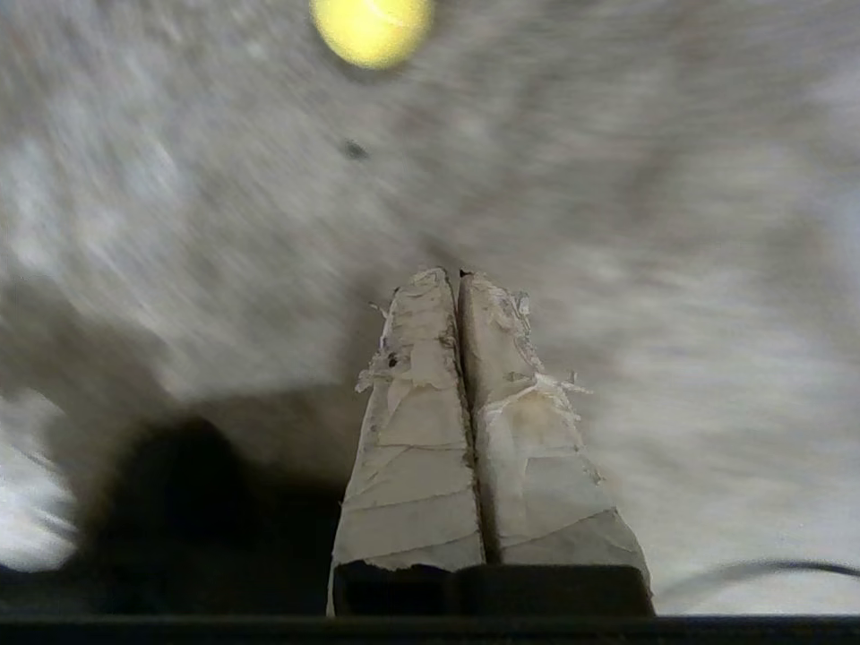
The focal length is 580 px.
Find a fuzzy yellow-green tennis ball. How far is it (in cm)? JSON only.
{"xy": [372, 30], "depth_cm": 32.0}
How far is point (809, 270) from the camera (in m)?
0.417
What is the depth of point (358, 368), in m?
0.502
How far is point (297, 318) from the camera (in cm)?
48.5
